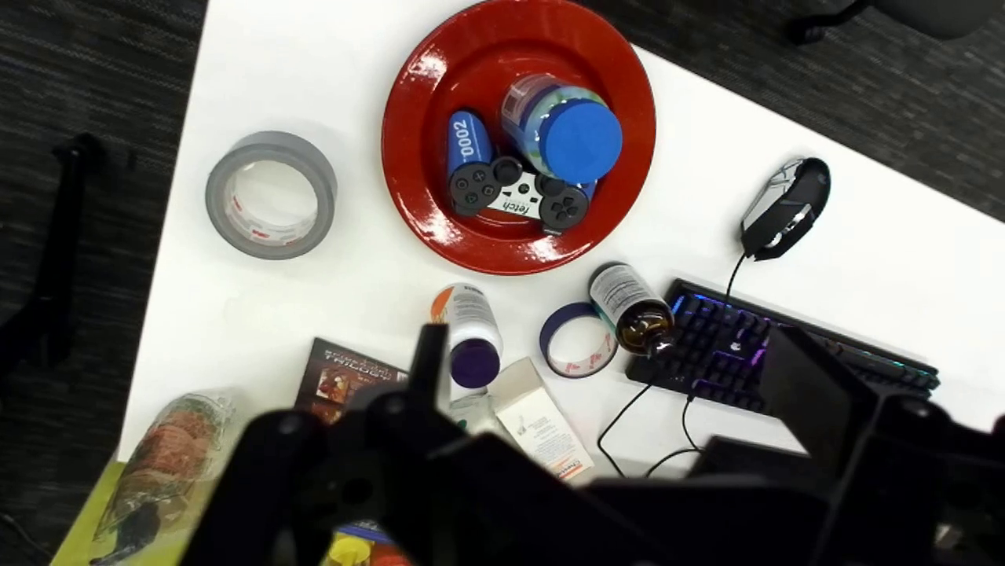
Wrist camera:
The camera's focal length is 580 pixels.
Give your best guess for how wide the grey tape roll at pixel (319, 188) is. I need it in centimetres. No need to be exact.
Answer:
10 cm.
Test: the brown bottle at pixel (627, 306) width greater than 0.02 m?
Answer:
Yes.
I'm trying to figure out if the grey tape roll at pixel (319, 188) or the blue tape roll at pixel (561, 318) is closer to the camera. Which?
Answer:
The grey tape roll.
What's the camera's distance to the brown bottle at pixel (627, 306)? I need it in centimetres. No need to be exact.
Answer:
56 cm.
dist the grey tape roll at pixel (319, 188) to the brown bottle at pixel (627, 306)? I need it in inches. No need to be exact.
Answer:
12 in.
